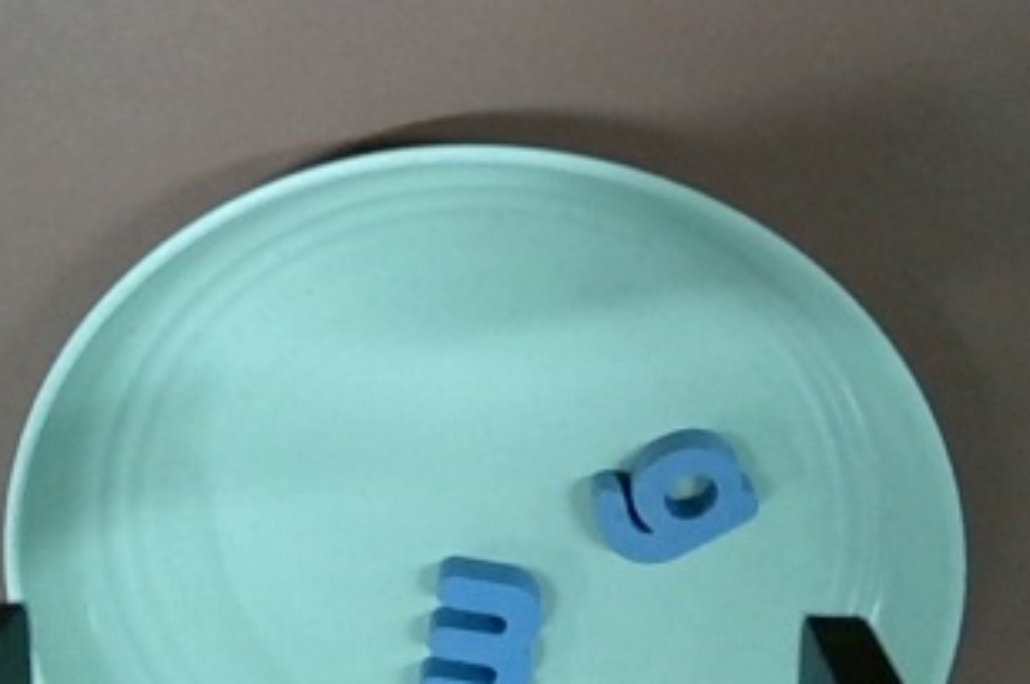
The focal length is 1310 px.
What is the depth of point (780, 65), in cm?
26.3
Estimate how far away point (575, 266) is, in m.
0.272
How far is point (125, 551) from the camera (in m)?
0.291
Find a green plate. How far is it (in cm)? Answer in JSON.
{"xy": [290, 373], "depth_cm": 28.2}
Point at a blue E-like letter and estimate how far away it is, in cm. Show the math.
Position in the image: (481, 638)
Edges: (430, 629), (536, 648)
Size in pixels = √((536 - 430)² + (648 - 629)²) = 108 px
Real size ≈ 2.4 cm
Distance = focal length · real size / size in pixels = 1310 · 2.4 / 108 = 29.1 cm
